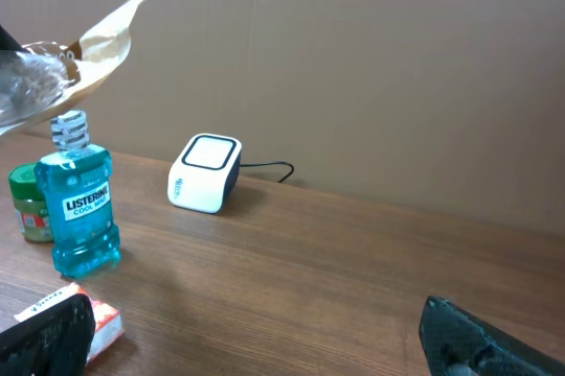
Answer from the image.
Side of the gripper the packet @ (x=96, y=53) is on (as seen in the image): left
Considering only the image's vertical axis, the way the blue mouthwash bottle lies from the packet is down.
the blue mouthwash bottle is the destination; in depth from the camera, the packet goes farther
